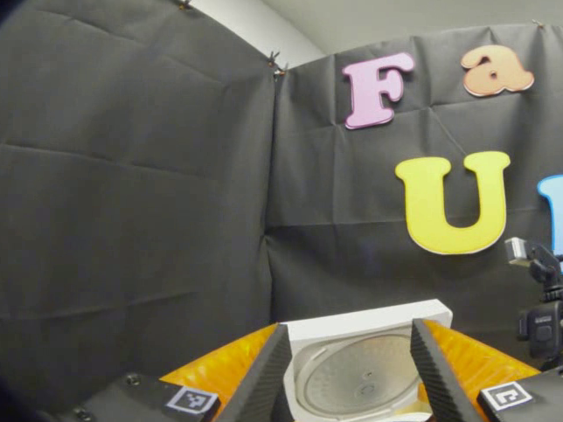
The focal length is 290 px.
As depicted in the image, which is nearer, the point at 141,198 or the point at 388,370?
the point at 388,370

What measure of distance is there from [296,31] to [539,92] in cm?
220.8

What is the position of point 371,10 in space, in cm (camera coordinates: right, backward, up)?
(62.7, -167.4, 191.5)

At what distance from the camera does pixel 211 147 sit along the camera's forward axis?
91.8 cm

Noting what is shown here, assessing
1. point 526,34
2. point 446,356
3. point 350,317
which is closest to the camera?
point 446,356

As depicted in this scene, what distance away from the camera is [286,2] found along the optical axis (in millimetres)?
1709

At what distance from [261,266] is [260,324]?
26.3cm

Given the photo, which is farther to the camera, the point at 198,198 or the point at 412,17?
the point at 412,17

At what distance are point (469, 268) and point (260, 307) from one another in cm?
75.5

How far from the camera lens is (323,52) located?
238.3 centimetres

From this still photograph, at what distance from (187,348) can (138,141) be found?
0.692 m

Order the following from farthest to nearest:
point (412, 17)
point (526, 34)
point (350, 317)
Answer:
point (412, 17) → point (526, 34) → point (350, 317)

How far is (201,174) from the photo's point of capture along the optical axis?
34.85 inches

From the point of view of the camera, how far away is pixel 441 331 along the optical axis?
0.113m

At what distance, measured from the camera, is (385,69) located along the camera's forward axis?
908mm

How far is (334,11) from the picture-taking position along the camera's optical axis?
1.776m

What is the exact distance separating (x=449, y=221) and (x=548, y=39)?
2.904ft

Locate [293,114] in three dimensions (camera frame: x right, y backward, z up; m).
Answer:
(0.036, -1.130, 0.469)

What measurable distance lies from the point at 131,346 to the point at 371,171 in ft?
3.174

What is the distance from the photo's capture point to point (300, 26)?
2033 mm

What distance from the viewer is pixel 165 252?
2.475ft

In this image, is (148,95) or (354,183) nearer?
(148,95)

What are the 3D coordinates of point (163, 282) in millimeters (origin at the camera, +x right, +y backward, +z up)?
(-348, -733, -229)
